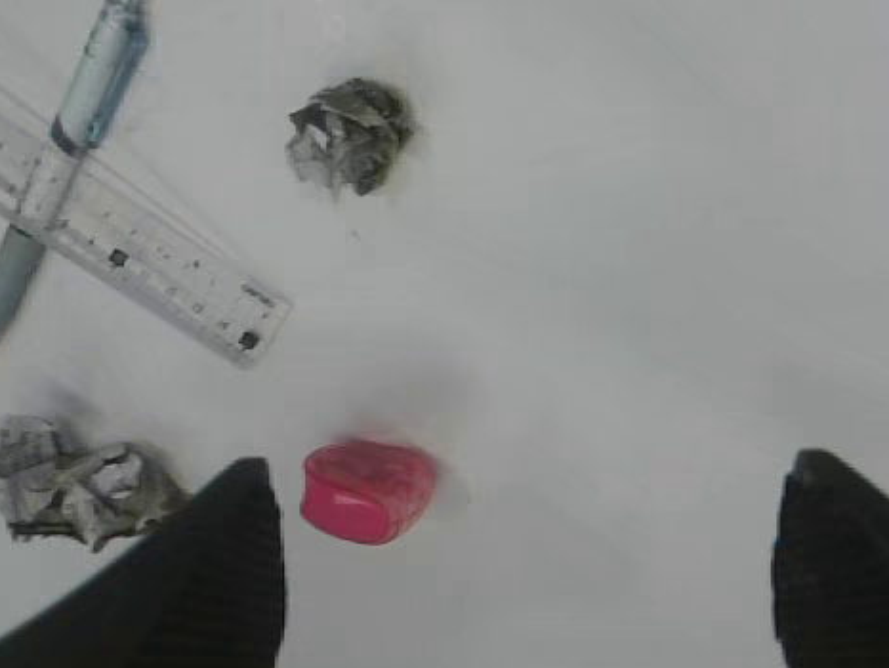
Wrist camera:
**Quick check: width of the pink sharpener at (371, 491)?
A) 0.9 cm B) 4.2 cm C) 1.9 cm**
B)

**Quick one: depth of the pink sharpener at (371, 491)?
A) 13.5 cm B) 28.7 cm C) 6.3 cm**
B)

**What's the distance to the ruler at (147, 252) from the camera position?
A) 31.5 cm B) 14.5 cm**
A)

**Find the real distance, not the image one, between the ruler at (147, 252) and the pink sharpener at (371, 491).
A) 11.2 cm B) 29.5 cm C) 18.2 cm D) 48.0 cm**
A)

